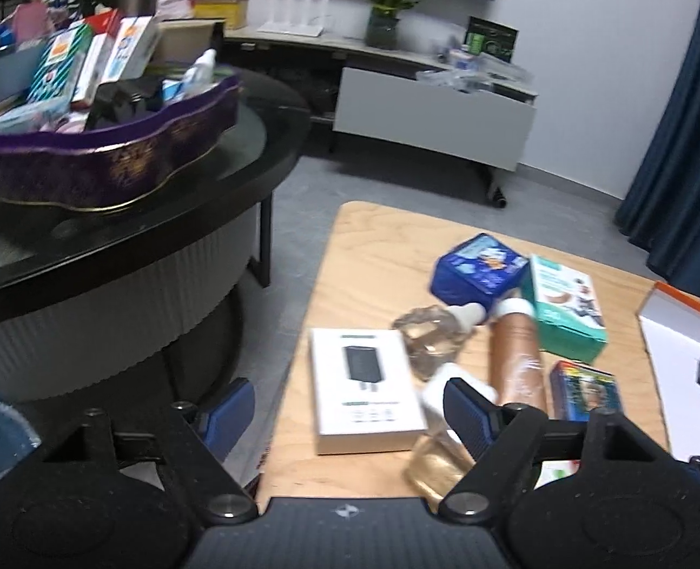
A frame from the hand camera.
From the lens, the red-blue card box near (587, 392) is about 23 cm away.
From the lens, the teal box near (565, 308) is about 28 cm away.
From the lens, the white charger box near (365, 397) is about 20 cm away.
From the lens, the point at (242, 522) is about 5 cm away.
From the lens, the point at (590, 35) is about 110 cm away.
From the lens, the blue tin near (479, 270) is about 30 cm away.
